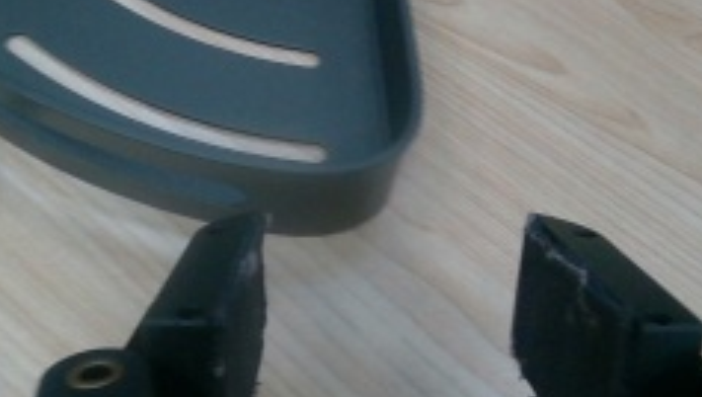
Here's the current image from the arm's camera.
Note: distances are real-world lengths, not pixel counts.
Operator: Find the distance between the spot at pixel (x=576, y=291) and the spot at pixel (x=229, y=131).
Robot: 0.157 m
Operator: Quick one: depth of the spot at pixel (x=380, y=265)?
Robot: 0.207 m
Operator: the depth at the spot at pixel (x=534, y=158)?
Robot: 0.237 m
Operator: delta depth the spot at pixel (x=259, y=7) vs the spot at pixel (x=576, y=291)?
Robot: 0.161 m
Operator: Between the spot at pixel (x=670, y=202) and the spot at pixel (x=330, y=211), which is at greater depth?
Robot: The spot at pixel (x=670, y=202)
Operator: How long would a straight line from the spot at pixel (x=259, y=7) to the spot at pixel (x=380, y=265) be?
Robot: 0.110 m
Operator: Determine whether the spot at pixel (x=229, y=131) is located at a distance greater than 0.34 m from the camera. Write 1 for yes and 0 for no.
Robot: 0
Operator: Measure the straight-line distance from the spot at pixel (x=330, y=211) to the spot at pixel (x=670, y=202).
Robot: 0.130 m
